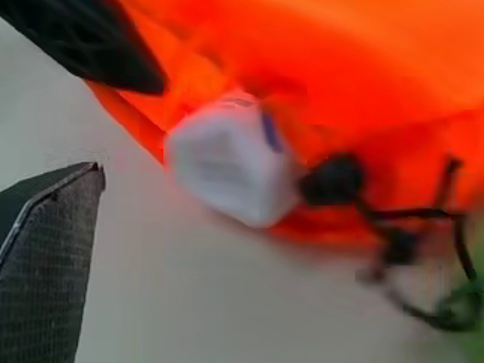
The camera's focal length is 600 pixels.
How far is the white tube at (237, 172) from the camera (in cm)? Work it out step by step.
Physical size ≈ 4.0 cm
Edges: (197, 112), (273, 225)
Size in pixels = √((273 − 197)² + (225 − 112)²) = 136 px
Distance from the camera = focal length × physical size ÷ size in pixels = 600 × 4.0 ÷ 136 = 17.6 cm
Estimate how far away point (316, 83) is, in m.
0.160
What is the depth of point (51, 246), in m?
0.077
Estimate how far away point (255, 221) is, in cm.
17.4
